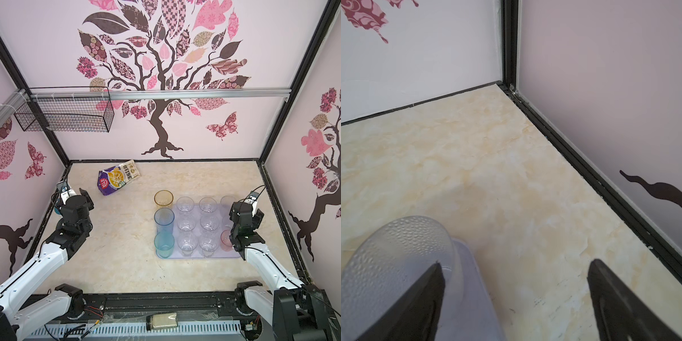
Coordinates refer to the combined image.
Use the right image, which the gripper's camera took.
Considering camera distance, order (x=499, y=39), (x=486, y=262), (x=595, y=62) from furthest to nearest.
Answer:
(x=499, y=39) → (x=595, y=62) → (x=486, y=262)

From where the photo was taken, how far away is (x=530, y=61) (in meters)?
0.447

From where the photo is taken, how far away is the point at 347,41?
35.5 centimetres

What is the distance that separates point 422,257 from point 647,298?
23.7 cm

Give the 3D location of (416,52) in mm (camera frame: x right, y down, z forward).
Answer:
(-207, -244, 414)

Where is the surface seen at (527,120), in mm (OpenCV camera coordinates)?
(33, -101, 400)

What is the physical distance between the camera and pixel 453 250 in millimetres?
147

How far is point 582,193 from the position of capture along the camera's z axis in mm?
293

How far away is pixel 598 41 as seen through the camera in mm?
284

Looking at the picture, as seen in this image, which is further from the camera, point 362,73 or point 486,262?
point 362,73

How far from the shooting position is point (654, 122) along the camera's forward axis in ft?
0.834

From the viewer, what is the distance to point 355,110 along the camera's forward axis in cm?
42.1

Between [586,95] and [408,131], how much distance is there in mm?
344

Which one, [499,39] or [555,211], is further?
[499,39]

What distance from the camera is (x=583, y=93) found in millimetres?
344

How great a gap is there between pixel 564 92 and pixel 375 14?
384 mm

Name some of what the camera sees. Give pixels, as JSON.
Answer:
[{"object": "dimpled clear tumbler", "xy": [392, 259]}]

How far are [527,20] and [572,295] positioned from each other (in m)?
0.478
